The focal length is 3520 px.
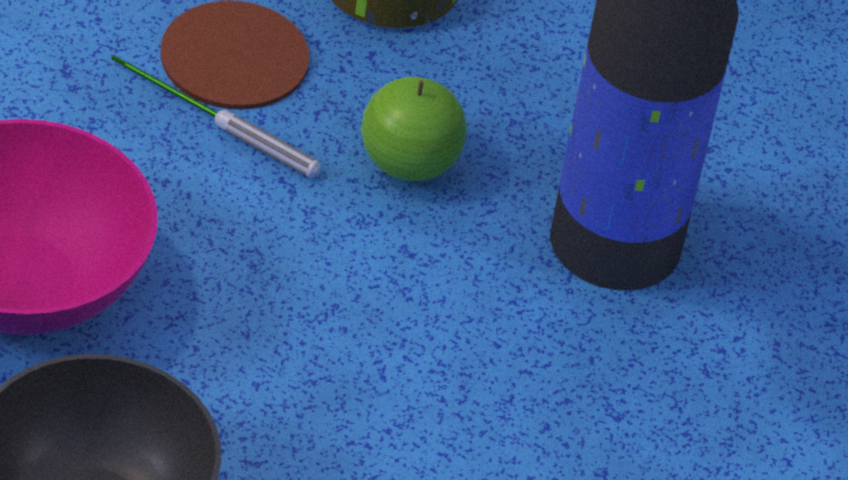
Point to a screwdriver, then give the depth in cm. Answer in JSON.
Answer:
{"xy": [243, 130], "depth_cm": 201.9}

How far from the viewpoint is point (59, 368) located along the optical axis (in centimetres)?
183.7

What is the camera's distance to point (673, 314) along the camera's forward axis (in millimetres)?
1973

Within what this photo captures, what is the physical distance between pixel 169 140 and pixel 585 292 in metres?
0.26

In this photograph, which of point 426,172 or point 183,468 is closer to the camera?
point 183,468

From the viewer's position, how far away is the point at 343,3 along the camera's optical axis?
2.10m

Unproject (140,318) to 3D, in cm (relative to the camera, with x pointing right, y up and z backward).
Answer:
(-15.5, -4.3, -192.7)

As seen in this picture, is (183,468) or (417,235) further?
(417,235)

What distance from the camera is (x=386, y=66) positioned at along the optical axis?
6.833ft

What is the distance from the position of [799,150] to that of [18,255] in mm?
468

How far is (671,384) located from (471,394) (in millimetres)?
112

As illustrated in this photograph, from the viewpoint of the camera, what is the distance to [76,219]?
1.96 m

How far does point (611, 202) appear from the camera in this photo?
193.2cm

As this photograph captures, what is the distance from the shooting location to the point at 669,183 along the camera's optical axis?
75.65 inches

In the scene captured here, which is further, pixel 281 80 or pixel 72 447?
pixel 281 80

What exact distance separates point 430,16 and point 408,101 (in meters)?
0.13

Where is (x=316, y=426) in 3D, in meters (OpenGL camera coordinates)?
(-0.058, -0.100, -1.889)

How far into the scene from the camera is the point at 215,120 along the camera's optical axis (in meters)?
2.03
